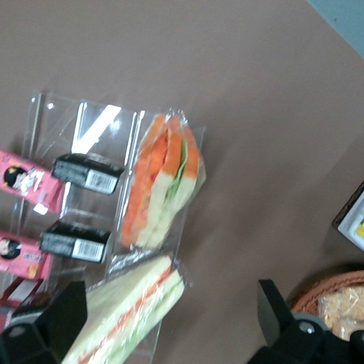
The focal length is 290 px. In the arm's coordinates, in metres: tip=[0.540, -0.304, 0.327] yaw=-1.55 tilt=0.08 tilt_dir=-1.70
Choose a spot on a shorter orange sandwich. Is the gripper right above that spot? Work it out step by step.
Shorter orange sandwich: pixel (163, 179)
Spot straight below the gripper: (172, 220)
Gap right in the picture ~ -0.007 m
Gap up in the picture ~ 0.045 m
Picture right, in the arm's axes = (cos(yaw), sin(yaw)) = (cos(-1.55), sin(-1.55)) = (0.021, -1.000)
Picture up, in the arm's axes = (-sin(yaw), cos(yaw)) = (1.000, 0.021)
Move = gap right * picture right + gap up * picture up = -0.007 * (0.021, -1.000) + 0.045 * (1.000, 0.021) = (0.045, 0.008) m
Goal = tip + move = (0.540, -0.304) + (0.045, 0.008) = (0.585, -0.296) m
Distance to move = sqrt(0.045**2 + 0.008**2) = 0.046 m
Lined up (within 0.02 m)? 0.046 >= 0.02, so no
